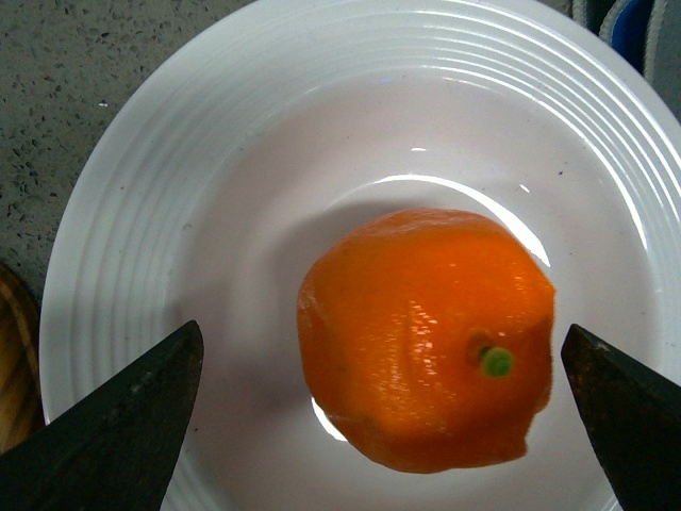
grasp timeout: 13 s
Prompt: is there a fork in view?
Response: No, there's no fork in view.

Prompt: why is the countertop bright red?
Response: It isn't red, the countertop is speckled grey.

Prompt: Would the surface at x=288, y=48 be farther from the viewpoint than the surface at x=189, y=340?
Response: yes

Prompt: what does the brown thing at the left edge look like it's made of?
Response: Wood, by the look of it.

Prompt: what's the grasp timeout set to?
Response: The grasp timeout is 13 s.

Prompt: Report the depth value at the orange at x=426, y=341. In centimeters, please. Digits only.
Response: 8.8

Prompt: hey which is further back, the surface at x=415, y=327 or the surface at x=528, y=132
Response: surface at x=528, y=132

Prompt: How far away does the plate at x=139, y=213 sit from the point where this was shot in centimeters? Digits only.
Response: 11.6

